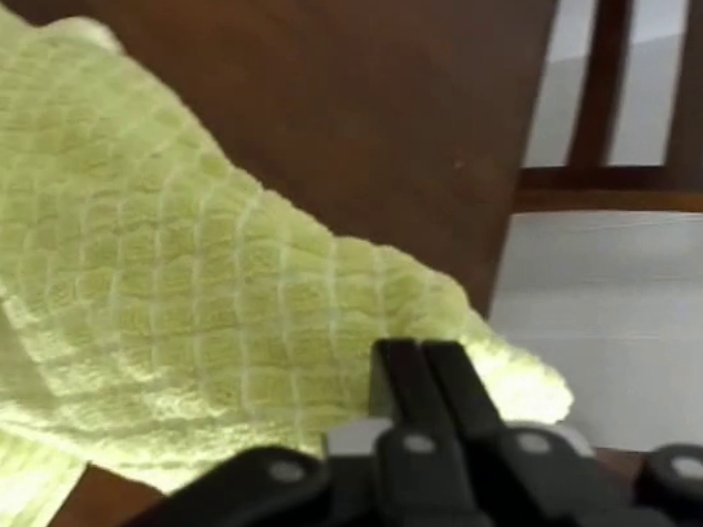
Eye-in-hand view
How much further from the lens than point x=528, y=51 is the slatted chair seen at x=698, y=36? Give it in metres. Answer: 0.335 metres
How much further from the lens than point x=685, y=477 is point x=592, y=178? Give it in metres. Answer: 0.997 metres
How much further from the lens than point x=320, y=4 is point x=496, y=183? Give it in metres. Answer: 0.136 metres
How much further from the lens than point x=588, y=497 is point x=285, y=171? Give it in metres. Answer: 0.459 metres
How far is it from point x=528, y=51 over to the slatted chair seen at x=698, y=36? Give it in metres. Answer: 0.423 metres
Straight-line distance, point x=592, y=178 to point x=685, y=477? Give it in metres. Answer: 1.030 metres
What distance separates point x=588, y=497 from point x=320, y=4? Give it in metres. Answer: 0.533 metres
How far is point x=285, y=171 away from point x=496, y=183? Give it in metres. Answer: 0.229 metres
